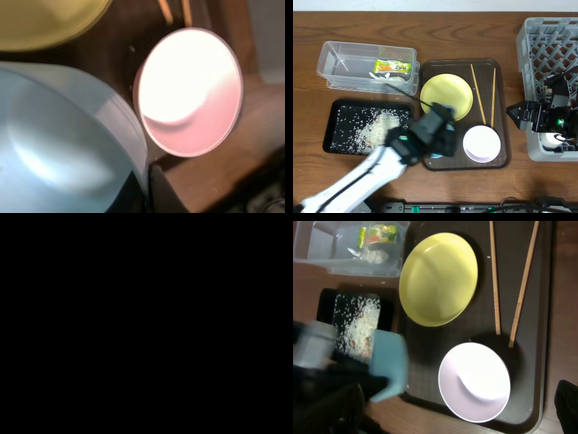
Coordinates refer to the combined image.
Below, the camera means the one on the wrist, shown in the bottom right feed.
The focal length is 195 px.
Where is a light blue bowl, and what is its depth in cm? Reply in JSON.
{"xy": [388, 364], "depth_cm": 27.7}
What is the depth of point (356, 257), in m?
0.536
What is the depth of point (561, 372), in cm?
27.9
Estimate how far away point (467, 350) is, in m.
0.313
